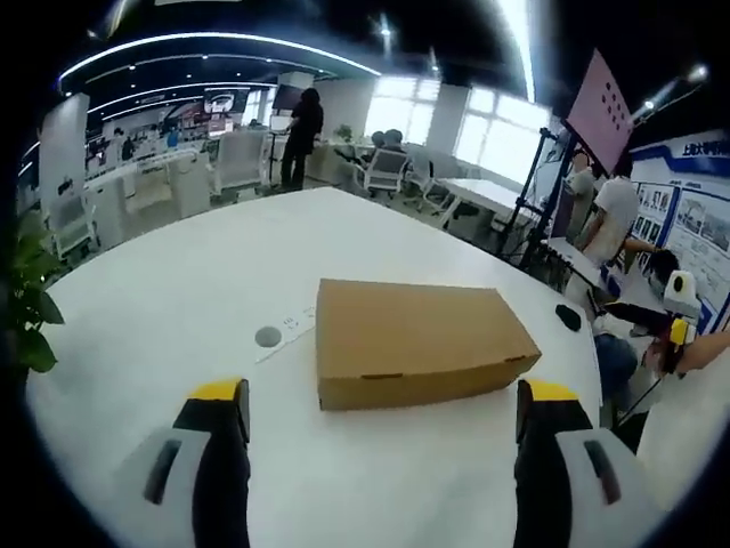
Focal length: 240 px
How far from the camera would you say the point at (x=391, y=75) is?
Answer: About 4003 millimeters from the camera.
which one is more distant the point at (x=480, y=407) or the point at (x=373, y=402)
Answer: That's the point at (x=480, y=407).
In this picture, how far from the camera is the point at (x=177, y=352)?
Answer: Maybe 254 millimeters.
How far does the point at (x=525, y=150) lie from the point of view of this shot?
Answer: Depth: 3350 millimeters.
